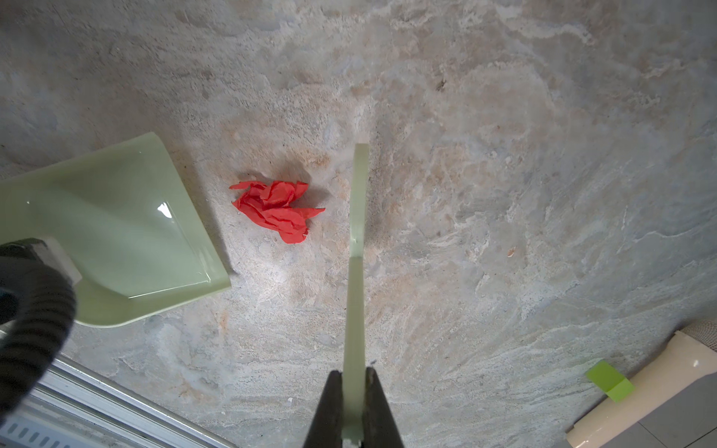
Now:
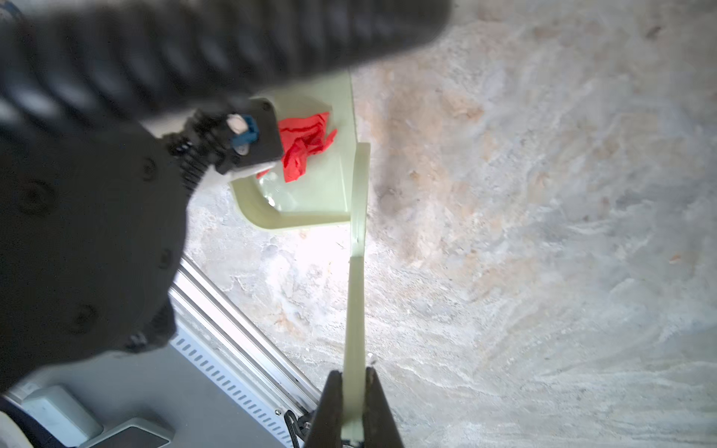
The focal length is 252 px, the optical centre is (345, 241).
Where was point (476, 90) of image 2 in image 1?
[318, 141]
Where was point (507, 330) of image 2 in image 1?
[407, 342]
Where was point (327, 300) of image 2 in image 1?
[231, 357]
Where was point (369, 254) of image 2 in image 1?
[262, 302]
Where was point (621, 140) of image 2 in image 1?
[444, 168]
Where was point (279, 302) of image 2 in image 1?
[179, 373]
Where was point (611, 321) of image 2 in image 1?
[484, 312]
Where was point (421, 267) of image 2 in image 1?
[315, 304]
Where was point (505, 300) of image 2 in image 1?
[397, 316]
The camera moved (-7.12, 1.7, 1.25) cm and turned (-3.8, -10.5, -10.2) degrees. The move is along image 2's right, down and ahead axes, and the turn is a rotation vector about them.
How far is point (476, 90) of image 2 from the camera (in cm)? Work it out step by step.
In image 1: (318, 141)
Lens distortion: small, but non-square pixels can throw off triangulation
Depth by eye ≈ 19.7 cm
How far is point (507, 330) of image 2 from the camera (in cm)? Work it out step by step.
In image 1: (407, 342)
Lens distortion: small, but non-square pixels can throw off triangulation
Depth by eye ≈ 27.9 cm
